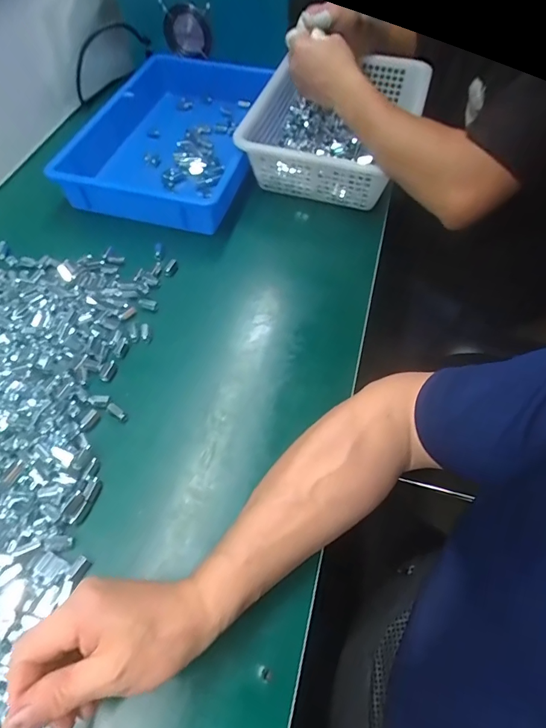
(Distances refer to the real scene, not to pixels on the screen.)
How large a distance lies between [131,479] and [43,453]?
8.2 centimetres

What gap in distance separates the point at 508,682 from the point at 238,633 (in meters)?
0.20

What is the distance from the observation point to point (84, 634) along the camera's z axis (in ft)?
0.89

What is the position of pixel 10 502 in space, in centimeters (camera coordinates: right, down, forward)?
(-22.5, 11.9, 36.6)

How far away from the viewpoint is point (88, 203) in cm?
59.4

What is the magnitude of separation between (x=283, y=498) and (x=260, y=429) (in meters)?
0.11

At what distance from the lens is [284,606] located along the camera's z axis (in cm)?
34.3

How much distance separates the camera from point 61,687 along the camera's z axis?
0.26m

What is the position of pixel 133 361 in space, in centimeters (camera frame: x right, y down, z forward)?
(-15.5, -0.3, 47.4)

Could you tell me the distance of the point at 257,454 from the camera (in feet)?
1.39

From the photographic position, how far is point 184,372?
475 mm

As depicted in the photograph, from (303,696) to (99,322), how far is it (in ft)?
1.47

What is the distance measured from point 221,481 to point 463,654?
0.752 ft

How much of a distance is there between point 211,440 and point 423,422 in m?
0.20

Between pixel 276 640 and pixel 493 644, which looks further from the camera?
pixel 276 640

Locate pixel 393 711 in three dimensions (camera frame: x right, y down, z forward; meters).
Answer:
(0.093, 0.270, 0.331)

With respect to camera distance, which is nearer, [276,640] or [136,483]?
[276,640]

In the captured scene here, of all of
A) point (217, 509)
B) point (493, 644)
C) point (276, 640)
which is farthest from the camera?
point (217, 509)

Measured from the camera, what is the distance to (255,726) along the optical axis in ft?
1.01

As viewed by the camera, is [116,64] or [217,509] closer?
[217,509]

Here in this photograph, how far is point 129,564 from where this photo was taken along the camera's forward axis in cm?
37.2

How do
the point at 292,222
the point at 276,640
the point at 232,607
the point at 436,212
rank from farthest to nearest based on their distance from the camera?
the point at 292,222 > the point at 436,212 > the point at 276,640 > the point at 232,607

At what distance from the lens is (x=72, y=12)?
25.18 inches
